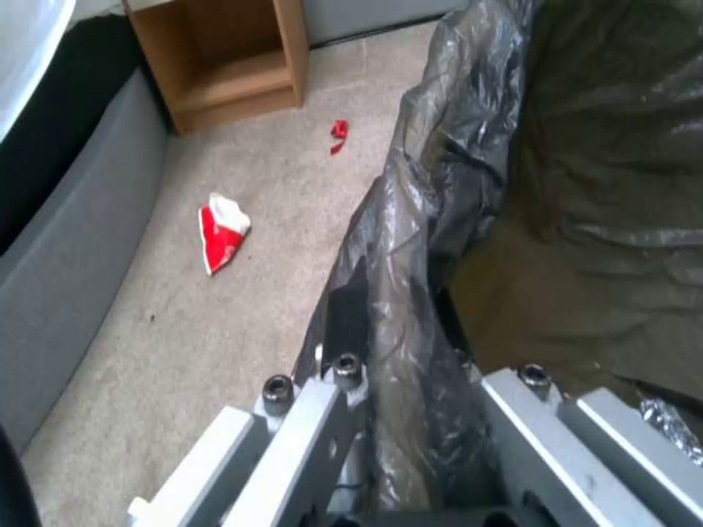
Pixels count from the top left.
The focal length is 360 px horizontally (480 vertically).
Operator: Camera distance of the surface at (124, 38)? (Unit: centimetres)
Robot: Maybe 85.9 cm.
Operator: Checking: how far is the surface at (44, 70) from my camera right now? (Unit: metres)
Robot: Roughly 0.584 m from the viewpoint.
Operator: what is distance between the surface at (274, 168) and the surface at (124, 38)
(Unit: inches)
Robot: The distance is about 17.3 in.
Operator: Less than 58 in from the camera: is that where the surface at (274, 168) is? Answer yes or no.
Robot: Yes
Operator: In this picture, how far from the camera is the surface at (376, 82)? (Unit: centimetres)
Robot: Maybe 100.6 cm.
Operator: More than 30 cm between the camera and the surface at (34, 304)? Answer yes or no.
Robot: Yes
